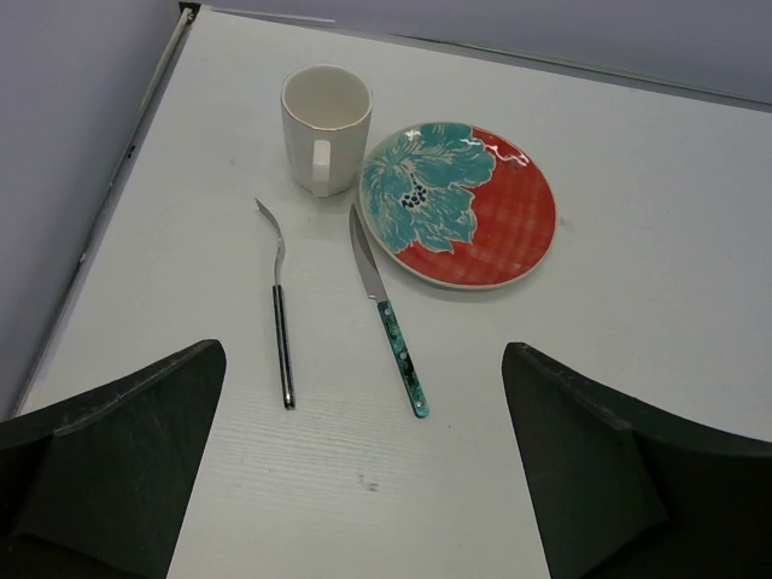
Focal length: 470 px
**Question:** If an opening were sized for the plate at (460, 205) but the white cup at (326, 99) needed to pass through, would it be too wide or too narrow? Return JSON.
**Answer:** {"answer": "too wide"}

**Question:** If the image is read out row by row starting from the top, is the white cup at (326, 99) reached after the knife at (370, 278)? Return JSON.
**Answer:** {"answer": "no"}

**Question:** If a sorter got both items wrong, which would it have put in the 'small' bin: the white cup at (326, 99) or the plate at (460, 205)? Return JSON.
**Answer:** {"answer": "the plate"}

